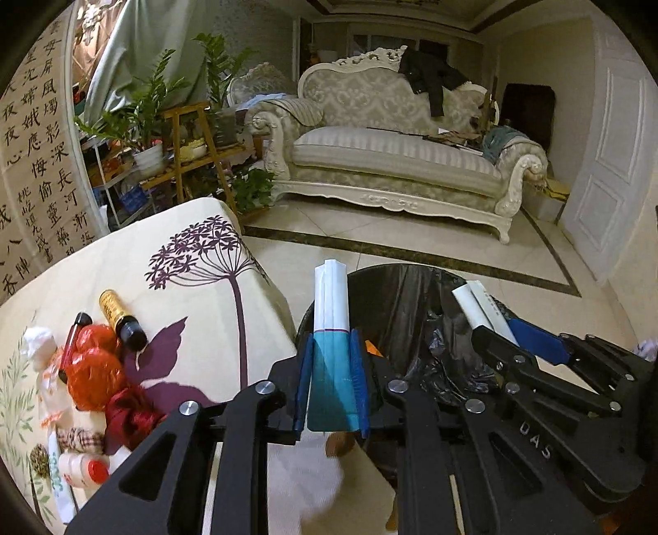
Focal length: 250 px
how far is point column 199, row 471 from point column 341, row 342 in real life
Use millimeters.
84 mm
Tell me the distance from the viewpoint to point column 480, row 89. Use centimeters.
132.9 cm
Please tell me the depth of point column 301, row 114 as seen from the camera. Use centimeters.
135.7 cm
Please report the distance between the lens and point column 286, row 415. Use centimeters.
7.0 cm
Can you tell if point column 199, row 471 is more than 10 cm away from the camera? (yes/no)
No
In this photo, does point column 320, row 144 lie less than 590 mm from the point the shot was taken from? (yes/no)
No
